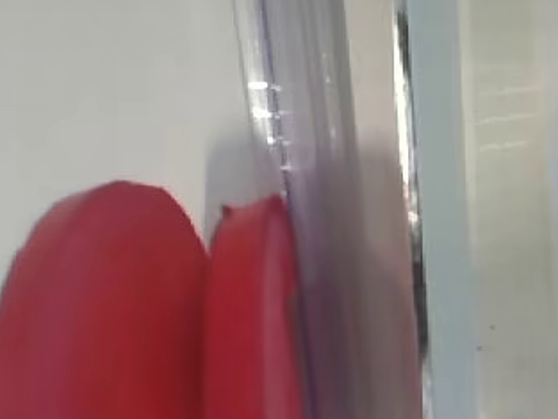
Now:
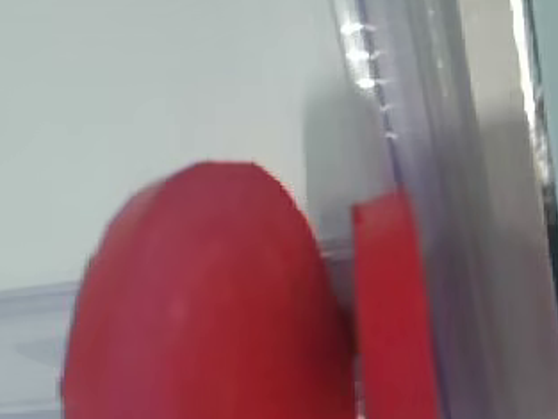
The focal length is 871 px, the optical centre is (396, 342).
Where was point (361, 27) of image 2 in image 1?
[266, 86]
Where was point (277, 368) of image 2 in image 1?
[167, 366]
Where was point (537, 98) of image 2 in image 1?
[412, 161]
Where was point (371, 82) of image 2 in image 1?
[273, 139]
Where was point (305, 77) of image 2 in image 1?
[213, 122]
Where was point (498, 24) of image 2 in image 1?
[383, 97]
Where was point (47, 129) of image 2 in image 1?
out of view
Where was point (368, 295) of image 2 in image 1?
moved
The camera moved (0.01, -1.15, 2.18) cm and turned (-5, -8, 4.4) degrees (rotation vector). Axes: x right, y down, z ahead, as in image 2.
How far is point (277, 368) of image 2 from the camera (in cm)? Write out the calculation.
Same point in image 1: (167, 366)
Lens distortion: small
With the camera's turn undone = (167, 366) rotated by (5, 8, -4.4) degrees = (293, 303)
Disparity in y = 303 - 368 = -65 px
Pixels from centre = 303 - 342 = -39 px
Depth = (focal length * move down - pixels from centre * move ahead) / disparity = (871 * (-1.15) - (-39) * 2.18) / (-65) = (-1001.65 - (-85.02)) / (-65) = -916.63 / (-65) = 14.1 cm
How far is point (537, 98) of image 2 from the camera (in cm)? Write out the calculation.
Same point in image 1: (412, 161)
Lens distortion: small
With the camera's turn undone = (412, 161) rotated by (5, 8, -4.4) degrees = (519, 72)
Disparity in y = 72 - 98 = -26 px
Pixels from centre = 72 - 342 = -270 px
Depth = (focal length * move down - pixels from centre * move ahead) / disparity = (871 * (-1.15) - (-270) * 2.18) / (-26) = (-1001.65 - (-588.6)) / (-26) = -413.05 / (-26) = 15.9 cm
